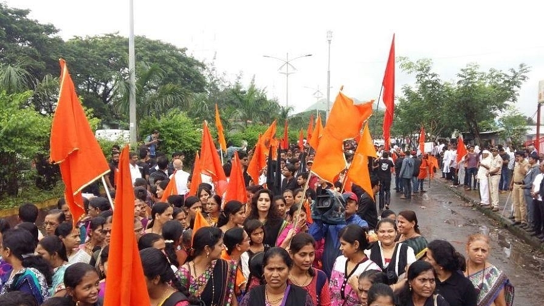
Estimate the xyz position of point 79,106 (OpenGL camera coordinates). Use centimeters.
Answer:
(-187, 46, -461)

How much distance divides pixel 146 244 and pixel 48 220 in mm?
1882

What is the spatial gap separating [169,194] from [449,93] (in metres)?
19.1

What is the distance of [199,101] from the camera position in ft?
81.4

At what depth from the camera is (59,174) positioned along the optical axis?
12.3 meters

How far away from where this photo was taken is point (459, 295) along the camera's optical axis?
3.27 meters

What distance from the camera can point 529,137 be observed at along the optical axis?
35219mm

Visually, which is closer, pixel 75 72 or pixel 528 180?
pixel 528 180

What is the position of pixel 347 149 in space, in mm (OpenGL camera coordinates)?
(2467, 118, -15391)

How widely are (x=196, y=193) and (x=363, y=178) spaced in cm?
244

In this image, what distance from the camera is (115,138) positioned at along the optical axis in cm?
1630

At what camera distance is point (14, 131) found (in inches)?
394

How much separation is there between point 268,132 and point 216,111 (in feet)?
4.13

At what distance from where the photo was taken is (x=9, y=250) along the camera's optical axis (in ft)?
11.6

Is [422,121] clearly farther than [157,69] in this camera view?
Yes

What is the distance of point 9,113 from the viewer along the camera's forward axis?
9.95 meters

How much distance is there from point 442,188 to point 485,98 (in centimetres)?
466

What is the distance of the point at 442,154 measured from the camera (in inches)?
1059

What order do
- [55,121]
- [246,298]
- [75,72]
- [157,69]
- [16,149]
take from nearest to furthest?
[246,298]
[55,121]
[16,149]
[157,69]
[75,72]

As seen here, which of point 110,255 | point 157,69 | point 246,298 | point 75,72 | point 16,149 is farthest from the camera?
point 75,72

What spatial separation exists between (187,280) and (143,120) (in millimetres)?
14954

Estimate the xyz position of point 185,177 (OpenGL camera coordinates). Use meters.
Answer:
(-1.47, -0.41, -8.08)

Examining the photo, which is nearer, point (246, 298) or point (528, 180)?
point (246, 298)
